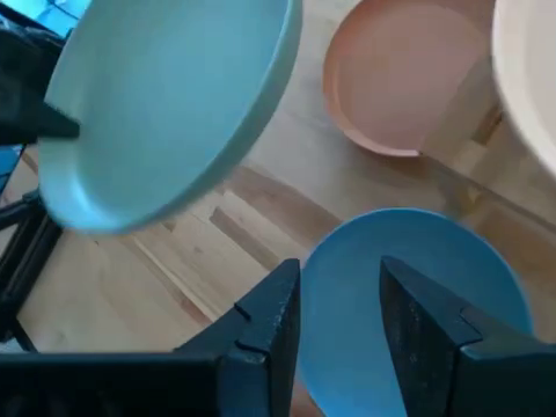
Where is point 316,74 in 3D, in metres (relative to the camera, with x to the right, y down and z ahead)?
(0.044, -0.149, 0.415)

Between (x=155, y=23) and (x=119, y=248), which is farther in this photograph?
(x=119, y=248)

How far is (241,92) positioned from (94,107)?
0.12 meters

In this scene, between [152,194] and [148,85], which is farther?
[148,85]

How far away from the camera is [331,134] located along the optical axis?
15.52 inches

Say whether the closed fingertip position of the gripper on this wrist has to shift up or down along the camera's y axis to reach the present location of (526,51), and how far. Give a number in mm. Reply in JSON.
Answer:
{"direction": "up", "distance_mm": 83}

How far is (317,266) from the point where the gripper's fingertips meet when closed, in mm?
245

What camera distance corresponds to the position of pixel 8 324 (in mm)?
596

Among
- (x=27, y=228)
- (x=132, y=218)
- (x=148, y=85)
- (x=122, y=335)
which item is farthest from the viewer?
(x=27, y=228)

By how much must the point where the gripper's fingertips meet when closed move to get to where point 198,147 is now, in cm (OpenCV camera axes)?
(-5.9, -5.0, 8.7)

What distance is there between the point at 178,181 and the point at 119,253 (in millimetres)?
368

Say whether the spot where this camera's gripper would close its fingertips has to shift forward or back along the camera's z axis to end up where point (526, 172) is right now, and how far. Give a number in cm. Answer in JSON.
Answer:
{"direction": "forward", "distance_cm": 5.0}

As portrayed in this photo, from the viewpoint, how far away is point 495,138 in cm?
16.6

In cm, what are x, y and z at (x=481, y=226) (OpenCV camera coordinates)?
(17.6, 1.5, 31.1)

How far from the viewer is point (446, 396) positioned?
6.3cm

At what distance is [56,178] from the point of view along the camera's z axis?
233mm

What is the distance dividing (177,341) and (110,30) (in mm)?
335

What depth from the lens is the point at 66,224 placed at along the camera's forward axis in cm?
20.8

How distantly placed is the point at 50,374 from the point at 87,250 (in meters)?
0.57

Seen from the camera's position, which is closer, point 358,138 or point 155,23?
point 155,23

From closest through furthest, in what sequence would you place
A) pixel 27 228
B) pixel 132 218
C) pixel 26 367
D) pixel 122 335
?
1. pixel 26 367
2. pixel 132 218
3. pixel 122 335
4. pixel 27 228

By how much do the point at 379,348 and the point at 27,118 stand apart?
1.033 feet

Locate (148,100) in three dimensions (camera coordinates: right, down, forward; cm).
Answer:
(-7.6, -6.4, 22.8)

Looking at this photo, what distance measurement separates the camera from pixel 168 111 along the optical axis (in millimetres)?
217

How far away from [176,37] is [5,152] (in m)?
0.62

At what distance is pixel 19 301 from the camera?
0.60 meters

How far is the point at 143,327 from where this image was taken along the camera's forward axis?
47.7 cm
